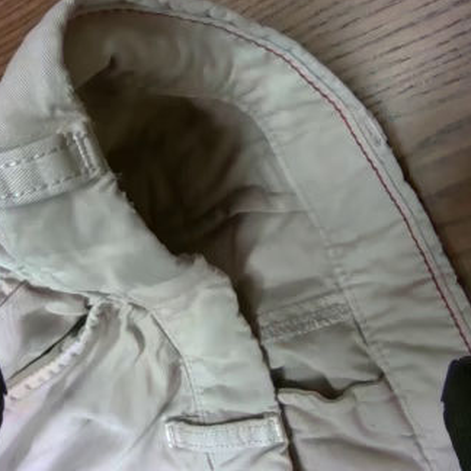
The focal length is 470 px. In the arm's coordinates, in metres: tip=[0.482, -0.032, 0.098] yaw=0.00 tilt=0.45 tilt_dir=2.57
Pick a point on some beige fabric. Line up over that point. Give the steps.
Beige fabric: at (266, 281)
Where the gripper would land: (310, 262)
Offset right in the image ≈ -0.016 m
Offset up in the image ≈ -0.008 m
Image right, in the arm's axes = (cos(yaw), sin(yaw)) = (cos(0.00), sin(0.00)) = (1.000, 0.000)
Image up, in the arm's axes = (-sin(yaw), cos(yaw)) = (0.000, 1.000)
Move = offset right × image right + offset up × image up = -0.016 × (1.000, 0.000) + (-0.008) × (0.000, 1.000) = (-0.016, -0.008) m
Target = tip + move = (0.482, -0.032) + (-0.016, -0.008) = (0.466, -0.040) m
Length of the move = √((-0.016)² + (-0.008)²) = 0.018 m
Already lined up (within 0.02 m)? 0.018 < 0.02, so yes
